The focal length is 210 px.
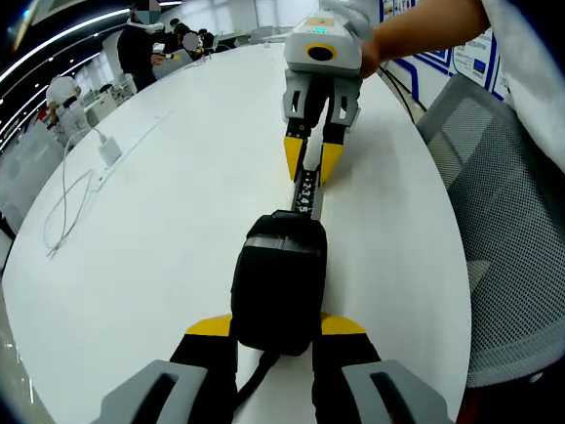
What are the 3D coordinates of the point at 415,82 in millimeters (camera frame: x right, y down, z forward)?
(1920, -1907, 2105)

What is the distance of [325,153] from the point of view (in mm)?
209

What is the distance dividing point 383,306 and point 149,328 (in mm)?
212

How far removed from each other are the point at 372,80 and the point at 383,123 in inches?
12.69

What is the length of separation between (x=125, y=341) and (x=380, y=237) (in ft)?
0.916

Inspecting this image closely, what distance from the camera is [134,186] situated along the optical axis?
0.879 ft

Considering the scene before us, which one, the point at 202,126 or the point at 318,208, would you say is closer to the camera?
the point at 318,208

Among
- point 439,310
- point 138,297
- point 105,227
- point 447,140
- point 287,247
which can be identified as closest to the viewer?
point 287,247

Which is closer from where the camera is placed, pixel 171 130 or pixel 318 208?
pixel 318 208

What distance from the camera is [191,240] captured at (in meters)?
0.200

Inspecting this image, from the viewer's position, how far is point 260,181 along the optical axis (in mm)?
244

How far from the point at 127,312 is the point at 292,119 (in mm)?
272

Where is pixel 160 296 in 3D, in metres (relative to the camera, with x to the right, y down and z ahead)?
(-0.118, 0.080, 0.162)

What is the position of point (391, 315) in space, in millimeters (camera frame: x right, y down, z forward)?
(93, 86, 141)

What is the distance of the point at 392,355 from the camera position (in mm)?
119

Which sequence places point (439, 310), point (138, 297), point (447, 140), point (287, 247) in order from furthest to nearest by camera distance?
point (447, 140), point (138, 297), point (439, 310), point (287, 247)

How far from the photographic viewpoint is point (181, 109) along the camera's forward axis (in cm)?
43.9

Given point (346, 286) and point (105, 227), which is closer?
point (346, 286)

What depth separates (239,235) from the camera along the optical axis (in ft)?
0.654

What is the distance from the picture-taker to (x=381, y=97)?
0.414 metres

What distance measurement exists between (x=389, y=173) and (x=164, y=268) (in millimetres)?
289

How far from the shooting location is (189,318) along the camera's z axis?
0.150m

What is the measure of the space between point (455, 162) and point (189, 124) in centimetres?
51.0
